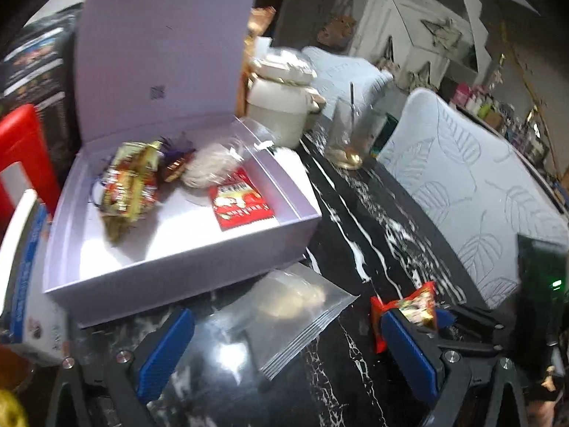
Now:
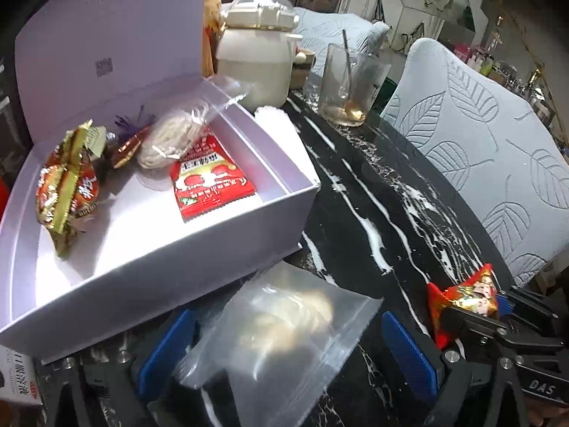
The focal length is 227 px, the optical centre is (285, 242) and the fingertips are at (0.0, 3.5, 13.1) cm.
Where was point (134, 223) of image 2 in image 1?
[180, 226]
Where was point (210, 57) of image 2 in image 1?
[242, 98]
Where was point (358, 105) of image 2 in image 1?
[358, 150]
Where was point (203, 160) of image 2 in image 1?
[235, 187]
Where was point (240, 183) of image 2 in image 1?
[263, 208]
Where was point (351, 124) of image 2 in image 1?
[350, 167]
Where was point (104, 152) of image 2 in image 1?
[158, 167]
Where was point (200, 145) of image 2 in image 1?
[233, 175]
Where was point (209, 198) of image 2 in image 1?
[241, 216]
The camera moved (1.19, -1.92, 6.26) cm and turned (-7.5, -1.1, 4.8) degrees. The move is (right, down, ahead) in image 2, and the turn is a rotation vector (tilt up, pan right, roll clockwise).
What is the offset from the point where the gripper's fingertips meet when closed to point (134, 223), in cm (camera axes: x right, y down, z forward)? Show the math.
In image 1: (180, 226)
Lens distortion: too large to triangulate
Depth ≈ 14.2 cm
Right of the camera ≈ -11.3 cm
Down from the camera ≈ -1.4 cm
From the fingertips = (right, down, depth) - fingertips = (-11.3, -1.4, 14.2) - (0.0, 3.5, 13.1) = (-11.3, -4.9, 1.1) cm
Between the fingers? no
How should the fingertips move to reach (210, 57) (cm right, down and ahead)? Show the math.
In image 1: (242, 98)
Lens distortion: too large to triangulate
Depth ≈ 18.4 cm
Right of the camera ≈ -8.6 cm
Down from the camera ≈ -21.2 cm
From the fingertips = (right, down, depth) - fingertips = (-8.6, -21.2, 18.4) - (0.0, 3.5, 13.1) = (-8.6, -24.7, 5.3) cm
Between the fingers? no
